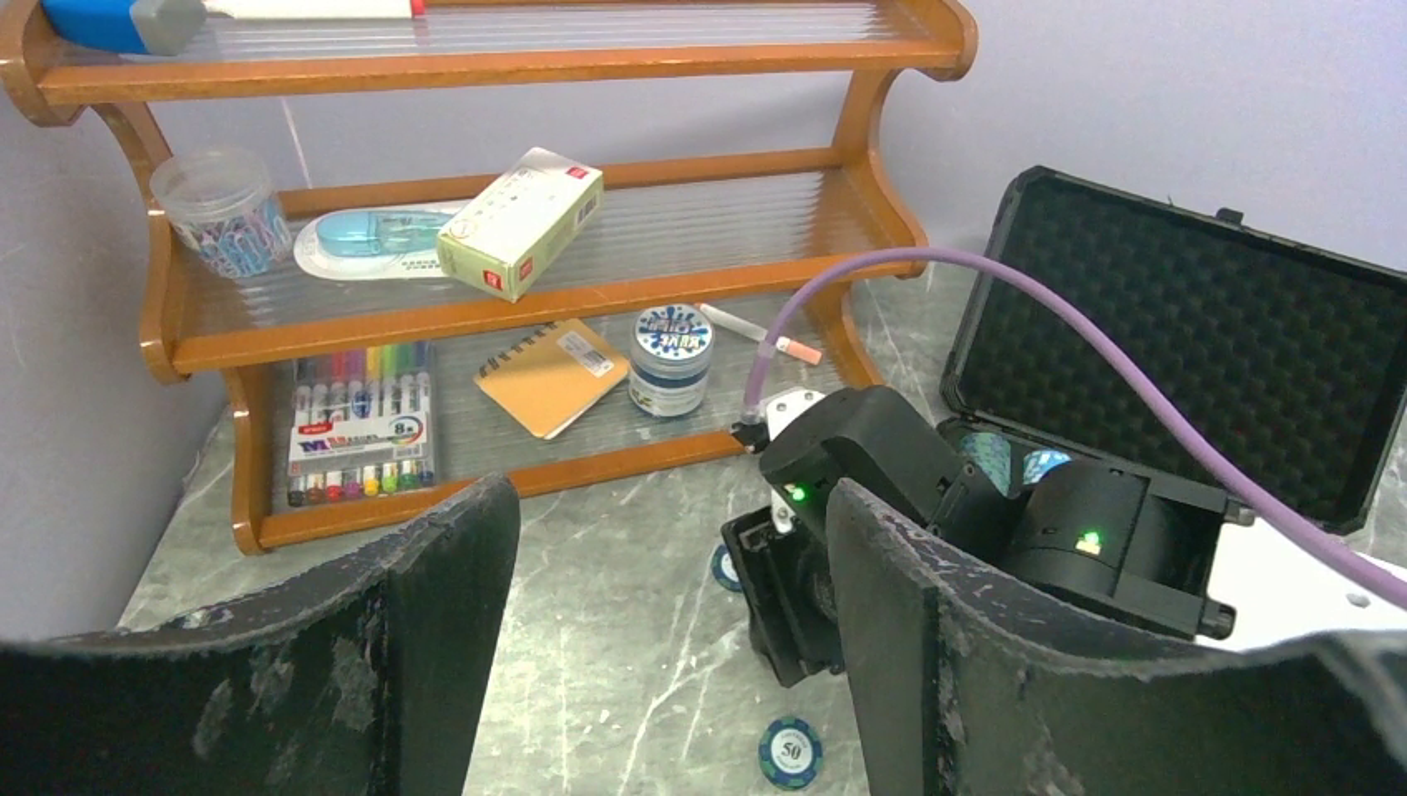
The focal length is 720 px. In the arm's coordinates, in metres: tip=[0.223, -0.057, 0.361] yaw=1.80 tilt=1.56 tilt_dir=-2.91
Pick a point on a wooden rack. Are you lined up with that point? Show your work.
Wooden rack: at (208, 330)
Going straight down, the gripper lands at: (617, 741)
Gap right in the image ≈ -0.253 m
Gap up in the image ≈ 0.203 m
Image right, in the arm's axes = (cos(yaw), sin(yaw)) = (cos(1.80), sin(1.80)) = (-0.227, 0.974)
Image up, in the arm's axes = (-sin(yaw), cos(yaw)) = (-0.974, -0.227)
Move = gap right * image right + gap up * image up = -0.253 * (-0.227, 0.974) + 0.203 * (-0.974, -0.227) = (-0.140, -0.293) m
Target = tip + move = (0.223, -0.057) + (-0.140, -0.293) = (0.083, -0.350) m
Length of the move = sqrt((-0.140)^2 + (-0.293)^2) = 0.325 m
Lined up (within 0.02 m)? 0.325 >= 0.02, so no
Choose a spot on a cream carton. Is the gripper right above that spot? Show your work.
Cream carton: at (505, 236)
Going straight down, the gripper lands at: (617, 741)
Gap right in the image ≈ -0.093 m
Gap up in the image ≈ 0.268 m
Image right, in the arm's axes = (cos(yaw), sin(yaw)) = (cos(1.80), sin(1.80)) = (-0.227, 0.974)
Image up, in the arm's axes = (-sin(yaw), cos(yaw)) = (-0.974, -0.227)
Move = gap right * image right + gap up * image up = -0.093 * (-0.227, 0.974) + 0.268 * (-0.974, -0.227) = (-0.240, -0.151) m
Target = tip + move = (0.223, -0.057) + (-0.240, -0.151) = (-0.017, -0.208) m
Length of the move = sqrt((-0.240)^2 + (-0.151)^2) = 0.284 m
Lined up (within 0.02 m)? 0.284 >= 0.02, so no
